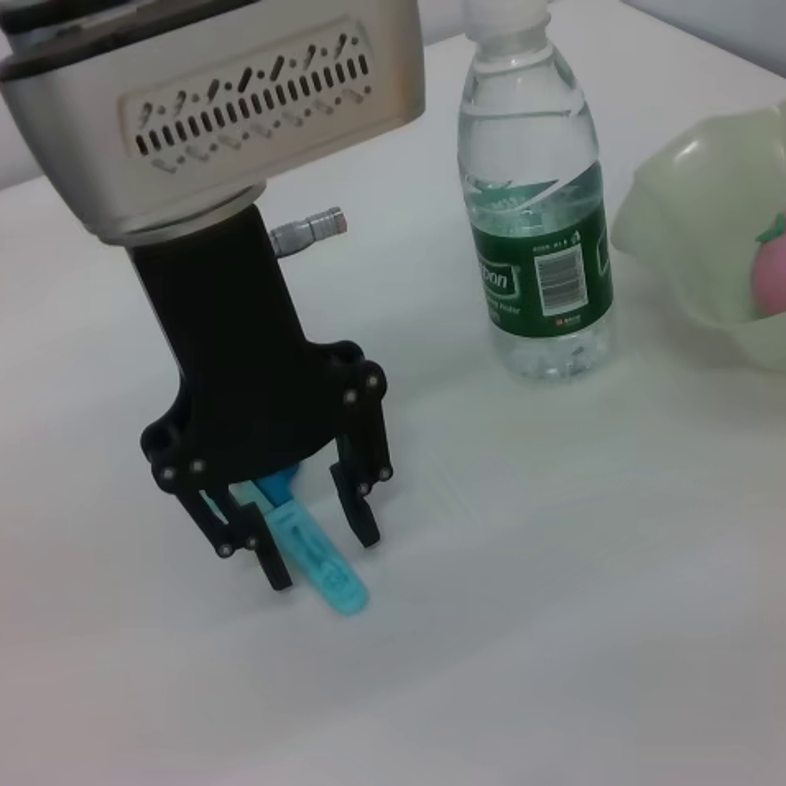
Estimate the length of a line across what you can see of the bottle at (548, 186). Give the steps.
Real size ≈ 5.8 cm
Opposite edges: (464, 196), (601, 180)
Apparent size = √((601 − 464)² + (196 − 180)²) = 138 px
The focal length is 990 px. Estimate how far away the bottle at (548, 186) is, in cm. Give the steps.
Distance = focal length × real size ÷ apparent size = 990 × 5.8 ÷ 138 = 41.6 cm
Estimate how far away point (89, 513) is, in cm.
46.0
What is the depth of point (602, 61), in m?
0.742
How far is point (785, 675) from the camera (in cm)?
32.7
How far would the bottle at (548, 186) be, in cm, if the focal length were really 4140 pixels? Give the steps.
Distance = focal length × real size ÷ apparent size = 4140 × 5.8 ÷ 138 = 174.0 cm
